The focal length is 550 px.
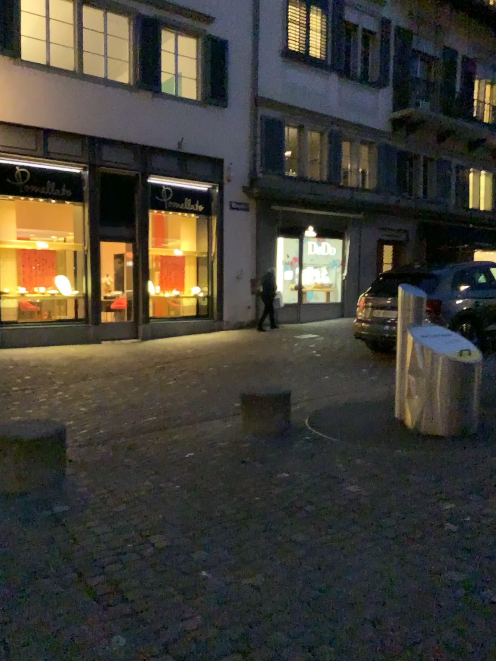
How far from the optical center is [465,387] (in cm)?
480

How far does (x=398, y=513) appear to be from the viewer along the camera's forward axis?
322cm

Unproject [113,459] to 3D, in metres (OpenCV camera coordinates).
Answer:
(-1.07, 1.09, 4.41)

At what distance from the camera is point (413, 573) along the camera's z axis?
255 cm

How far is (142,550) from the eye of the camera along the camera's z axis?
2887 mm

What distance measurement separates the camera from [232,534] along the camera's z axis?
3.03 metres

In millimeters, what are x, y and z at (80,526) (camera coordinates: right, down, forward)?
(-971, 1185, 3205)

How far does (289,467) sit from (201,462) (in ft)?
2.29

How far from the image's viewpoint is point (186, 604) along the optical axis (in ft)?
7.79

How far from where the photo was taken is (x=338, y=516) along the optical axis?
3221 millimetres

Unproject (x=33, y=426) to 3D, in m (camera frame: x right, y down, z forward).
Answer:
(-1.60, 0.77, 4.13)

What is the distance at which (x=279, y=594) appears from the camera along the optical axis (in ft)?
7.95

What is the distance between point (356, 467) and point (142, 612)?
2.14 meters

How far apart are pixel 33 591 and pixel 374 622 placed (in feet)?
5.00

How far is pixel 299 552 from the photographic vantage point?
279cm
